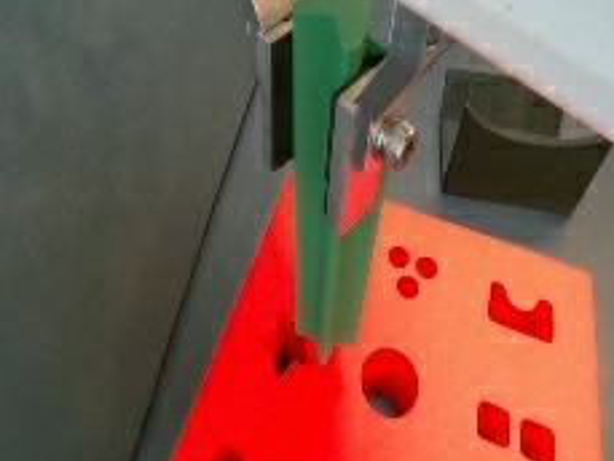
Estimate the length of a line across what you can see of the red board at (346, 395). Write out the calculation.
Real span ≈ 24.3 cm
Opposite edges: (199, 395), (596, 395)
Apparent span = 596 − 199 = 397 px
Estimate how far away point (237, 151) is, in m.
0.428
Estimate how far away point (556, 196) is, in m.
0.378
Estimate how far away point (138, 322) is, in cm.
30.5
